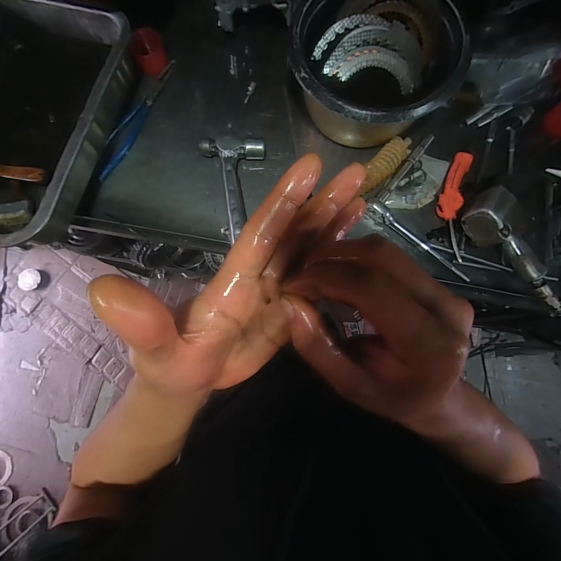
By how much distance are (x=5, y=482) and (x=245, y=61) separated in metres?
1.98

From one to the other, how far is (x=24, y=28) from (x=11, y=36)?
0.03 m

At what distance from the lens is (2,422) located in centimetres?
136.4

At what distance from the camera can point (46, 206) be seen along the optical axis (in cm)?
46.9

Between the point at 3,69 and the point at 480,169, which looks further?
the point at 3,69

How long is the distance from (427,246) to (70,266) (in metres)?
1.61

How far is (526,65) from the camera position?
0.61 metres

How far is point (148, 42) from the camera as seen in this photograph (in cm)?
60.9

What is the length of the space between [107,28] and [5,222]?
435mm

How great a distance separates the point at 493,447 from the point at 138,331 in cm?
31.1

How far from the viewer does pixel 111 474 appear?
274 millimetres

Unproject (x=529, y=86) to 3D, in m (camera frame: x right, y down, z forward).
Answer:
(0.527, -0.411, 0.620)

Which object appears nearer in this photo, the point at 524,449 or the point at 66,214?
the point at 524,449

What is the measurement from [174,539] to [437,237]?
59.7 centimetres

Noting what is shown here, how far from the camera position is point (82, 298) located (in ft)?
4.74

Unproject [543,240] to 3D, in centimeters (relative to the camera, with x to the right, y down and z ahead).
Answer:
(52.7, -8.1, 58.6)

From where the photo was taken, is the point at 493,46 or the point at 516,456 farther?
the point at 493,46

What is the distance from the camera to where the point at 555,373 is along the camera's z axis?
4.171ft

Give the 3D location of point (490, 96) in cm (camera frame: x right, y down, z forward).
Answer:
(42.6, -37.2, 59.2)

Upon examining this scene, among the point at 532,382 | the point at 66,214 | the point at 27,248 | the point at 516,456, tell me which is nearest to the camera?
the point at 516,456

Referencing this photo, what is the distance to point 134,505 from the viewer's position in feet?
0.83

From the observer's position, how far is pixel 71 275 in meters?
1.46

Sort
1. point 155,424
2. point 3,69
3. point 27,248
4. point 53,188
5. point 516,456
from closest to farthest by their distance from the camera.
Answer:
point 155,424 < point 516,456 < point 53,188 < point 3,69 < point 27,248
